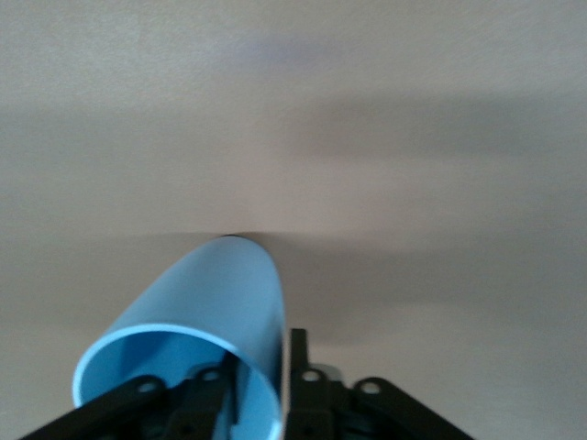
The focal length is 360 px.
Input: Pick the nearer of the cup at pixel (206, 313) and point (523, 313).
(A) the cup at pixel (206, 313) (B) point (523, 313)
Output: (A) the cup at pixel (206, 313)
Input: does point (228, 267) sit further than 10 inches away from the lens
(A) No (B) Yes
Output: (A) No
Input: Please determine whether point (515, 52) is closer to the camera than point (171, 246).
(A) Yes (B) No
Output: (A) Yes
Input: How far is point (538, 16) from where the picture was taken?
(A) 9 inches (B) 13 inches (C) 7 inches (D) 5 inches
Output: (C) 7 inches
Input: Which object has the greater depth, point (492, 358) or point (283, 170)?
(A) point (492, 358) (B) point (283, 170)
Output: (A) point (492, 358)
